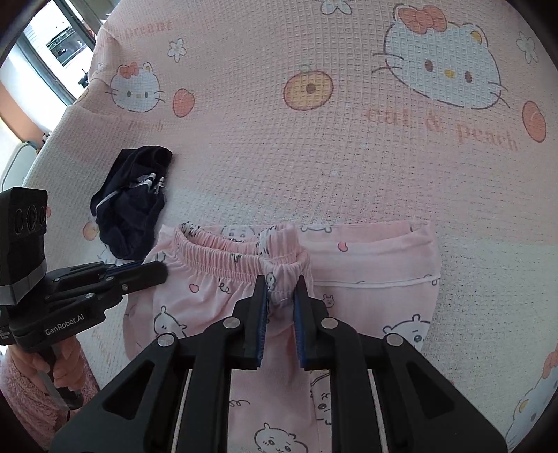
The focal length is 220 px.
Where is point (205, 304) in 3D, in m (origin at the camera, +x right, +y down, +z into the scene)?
(-0.052, 0.054, 0.141)

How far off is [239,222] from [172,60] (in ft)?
1.279

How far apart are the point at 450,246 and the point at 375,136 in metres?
0.133

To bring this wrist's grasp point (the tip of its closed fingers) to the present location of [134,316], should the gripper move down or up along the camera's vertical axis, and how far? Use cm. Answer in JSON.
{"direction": "down", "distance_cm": 4.5}

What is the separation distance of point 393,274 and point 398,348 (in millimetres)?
81

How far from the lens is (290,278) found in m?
0.112

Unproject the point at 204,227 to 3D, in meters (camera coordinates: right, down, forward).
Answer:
(-0.078, -0.002, 0.220)

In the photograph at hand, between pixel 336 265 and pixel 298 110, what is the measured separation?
195mm

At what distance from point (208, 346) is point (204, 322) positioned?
7.9 centimetres

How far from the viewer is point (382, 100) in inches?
7.66

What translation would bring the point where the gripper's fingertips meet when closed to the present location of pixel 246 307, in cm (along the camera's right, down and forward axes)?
(-1.6, -0.1, -3.7)

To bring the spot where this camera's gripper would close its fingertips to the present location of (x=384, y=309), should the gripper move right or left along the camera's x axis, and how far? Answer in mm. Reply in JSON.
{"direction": "right", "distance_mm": 69}

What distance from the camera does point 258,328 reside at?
7.7 cm

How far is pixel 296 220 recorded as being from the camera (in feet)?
0.620

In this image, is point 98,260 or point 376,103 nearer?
point 376,103

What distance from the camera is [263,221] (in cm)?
20.1

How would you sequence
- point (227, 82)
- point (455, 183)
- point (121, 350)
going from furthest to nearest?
point (227, 82) → point (121, 350) → point (455, 183)

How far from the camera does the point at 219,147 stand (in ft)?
0.917

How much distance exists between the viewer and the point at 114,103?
343 mm

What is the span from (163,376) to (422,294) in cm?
15.0

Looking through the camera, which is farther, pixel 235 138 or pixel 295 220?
pixel 235 138

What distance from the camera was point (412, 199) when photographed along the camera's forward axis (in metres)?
0.159

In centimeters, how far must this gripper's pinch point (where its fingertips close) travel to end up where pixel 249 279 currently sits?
2.1

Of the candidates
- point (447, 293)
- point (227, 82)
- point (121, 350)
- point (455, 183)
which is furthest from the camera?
point (227, 82)

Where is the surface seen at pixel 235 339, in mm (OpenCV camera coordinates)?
(-16, 42, 72)

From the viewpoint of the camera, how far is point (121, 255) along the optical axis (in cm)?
25.5

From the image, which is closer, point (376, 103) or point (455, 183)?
point (455, 183)
